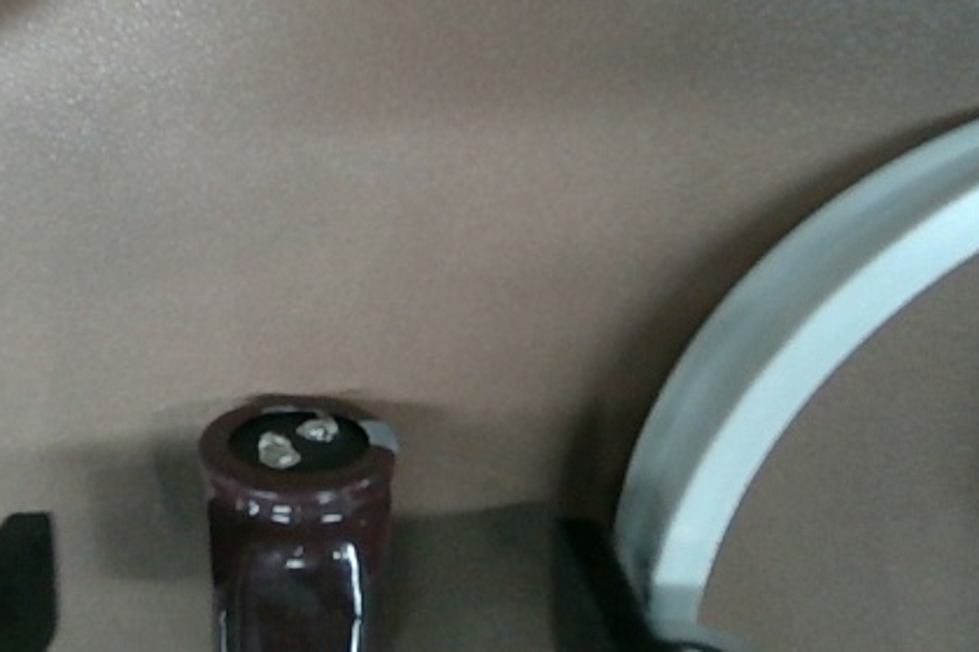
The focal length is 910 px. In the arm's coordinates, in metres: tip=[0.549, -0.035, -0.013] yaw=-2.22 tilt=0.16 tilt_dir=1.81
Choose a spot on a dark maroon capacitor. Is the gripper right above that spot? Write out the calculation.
Dark maroon capacitor: at (297, 594)
Where the gripper would land: (302, 572)
Error right in the image ≈ 0.005 m
Error up in the image ≈ 0.018 m (as if seen from straight overhead; perspective puts the point's pixel below the landing spot)
Image right, in the arm's axes = (cos(yaw), sin(yaw)) = (cos(-2.22), sin(-2.22)) = (-0.605, -0.797)
Image up, in the arm's axes = (-sin(yaw), cos(yaw)) = (0.797, -0.605)
Move = error right · image right + error up · image up = 0.005 · (-0.605, -0.797) + 0.018 · (0.797, -0.605) = (0.011, -0.015) m
Goal = tip + move = (0.549, -0.035) + (0.011, -0.015) = (0.560, -0.050) m
Distance to move = √(0.011² + (-0.015)²) = 0.019 m
Lined up (within 0.02 m)? 0.019 < 0.02, so yes
